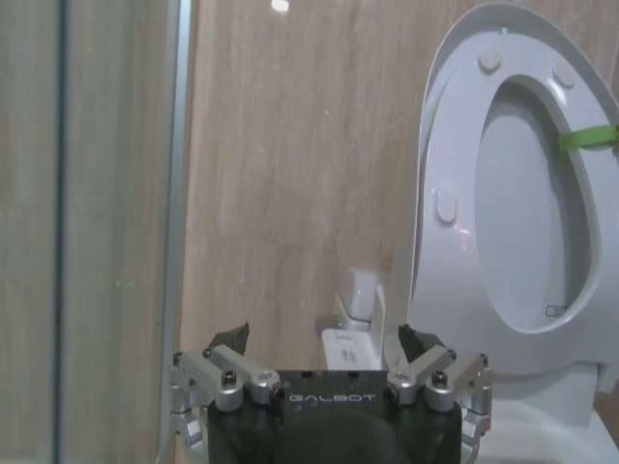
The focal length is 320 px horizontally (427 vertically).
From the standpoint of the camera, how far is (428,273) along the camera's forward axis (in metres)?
0.44

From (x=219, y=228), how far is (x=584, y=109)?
708mm

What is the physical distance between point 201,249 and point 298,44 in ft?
1.39

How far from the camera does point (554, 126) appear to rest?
514 millimetres

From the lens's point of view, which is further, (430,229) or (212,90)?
(212,90)

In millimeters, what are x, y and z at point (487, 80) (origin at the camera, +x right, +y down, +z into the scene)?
(278, -185, 496)

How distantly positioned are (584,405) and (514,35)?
0.45m

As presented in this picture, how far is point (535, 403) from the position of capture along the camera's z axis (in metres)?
0.46

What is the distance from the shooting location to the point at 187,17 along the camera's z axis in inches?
26.24

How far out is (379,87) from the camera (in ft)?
2.53

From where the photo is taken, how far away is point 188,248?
2.374ft

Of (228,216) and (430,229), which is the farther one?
(228,216)

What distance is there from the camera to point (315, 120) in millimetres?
755

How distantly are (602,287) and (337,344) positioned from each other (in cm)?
40.0

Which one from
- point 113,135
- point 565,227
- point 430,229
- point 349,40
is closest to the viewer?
point 430,229

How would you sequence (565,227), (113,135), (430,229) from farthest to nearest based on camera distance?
(113,135), (565,227), (430,229)

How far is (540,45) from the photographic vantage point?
1.702 feet

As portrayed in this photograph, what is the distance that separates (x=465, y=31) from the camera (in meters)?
0.52

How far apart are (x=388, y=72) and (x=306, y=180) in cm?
28.3

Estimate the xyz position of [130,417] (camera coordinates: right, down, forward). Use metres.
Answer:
(-0.399, 0.297, 0.688)

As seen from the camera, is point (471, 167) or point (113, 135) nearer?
point (471, 167)

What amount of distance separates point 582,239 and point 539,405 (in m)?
0.21

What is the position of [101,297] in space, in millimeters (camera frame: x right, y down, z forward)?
(-428, 93, 638)
